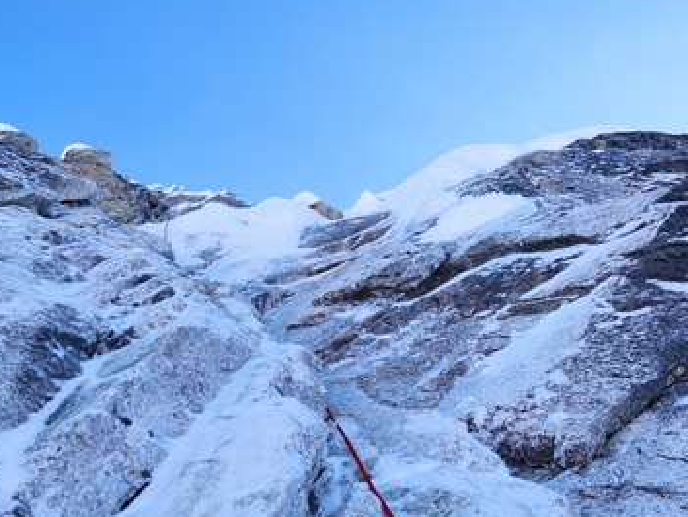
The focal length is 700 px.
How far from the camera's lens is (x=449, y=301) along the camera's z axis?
718 inches

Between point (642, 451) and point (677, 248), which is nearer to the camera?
point (642, 451)

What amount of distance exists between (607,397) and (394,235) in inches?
581

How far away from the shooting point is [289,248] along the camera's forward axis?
31507mm

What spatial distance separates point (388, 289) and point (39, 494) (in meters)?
13.6

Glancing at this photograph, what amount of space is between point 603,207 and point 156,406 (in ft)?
48.1

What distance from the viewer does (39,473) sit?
7777 millimetres

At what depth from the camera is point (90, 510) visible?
7761mm

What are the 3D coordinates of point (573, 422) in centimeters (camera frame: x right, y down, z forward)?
(390, 278, 1178)

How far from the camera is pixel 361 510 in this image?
8.01 metres

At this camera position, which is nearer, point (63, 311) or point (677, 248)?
point (63, 311)

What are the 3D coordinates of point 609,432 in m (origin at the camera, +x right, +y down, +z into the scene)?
(4.45, 2.92, 11.66)

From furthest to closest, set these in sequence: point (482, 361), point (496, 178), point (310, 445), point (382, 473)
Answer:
point (496, 178)
point (482, 361)
point (382, 473)
point (310, 445)

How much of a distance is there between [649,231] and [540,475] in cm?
757

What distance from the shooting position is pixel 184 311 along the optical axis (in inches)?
514

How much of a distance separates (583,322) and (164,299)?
27.6 feet

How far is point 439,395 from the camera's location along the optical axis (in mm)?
14153

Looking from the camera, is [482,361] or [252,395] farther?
[482,361]

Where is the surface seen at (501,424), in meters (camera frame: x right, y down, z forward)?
(2.82, 2.96, 12.39)

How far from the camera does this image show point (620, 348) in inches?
514

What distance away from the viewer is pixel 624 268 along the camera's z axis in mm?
15457

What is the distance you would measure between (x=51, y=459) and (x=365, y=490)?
3703 mm

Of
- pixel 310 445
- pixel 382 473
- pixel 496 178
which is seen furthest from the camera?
pixel 496 178
